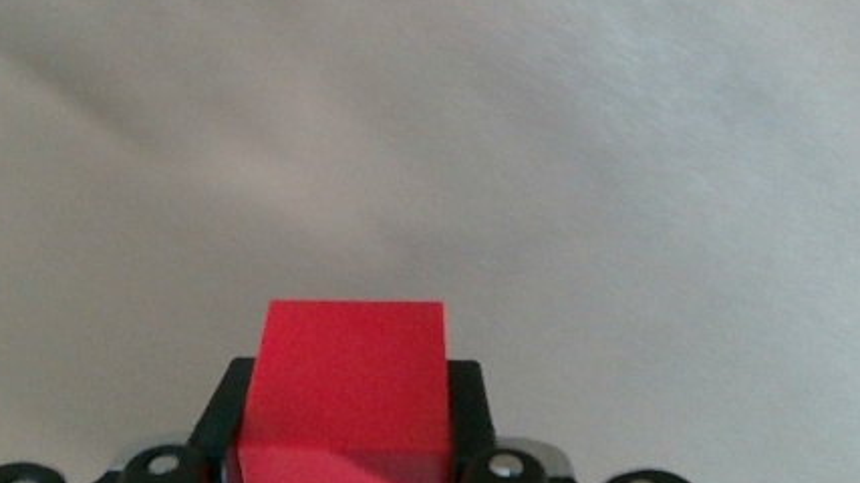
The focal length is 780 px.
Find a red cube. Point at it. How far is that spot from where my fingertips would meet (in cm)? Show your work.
Where the fingertips would meet: at (354, 438), depth ≈ 16.4 cm
Red cube: at (345, 431), depth ≈ 12.5 cm
Forward = object depth − fingertip depth = 12.5 − 16.4 = -3.9 cm
Right of the fingertips ≈ 0.1 cm
Down from the fingertips ≈ -1.6 cm
Total distance = √(forward² + right² + down²) = √((-3.9)² + 0.1² + (-1.6)²) = 4.2 cm
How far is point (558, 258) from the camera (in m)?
0.246
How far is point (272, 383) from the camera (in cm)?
13.4
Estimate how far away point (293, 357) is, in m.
0.139
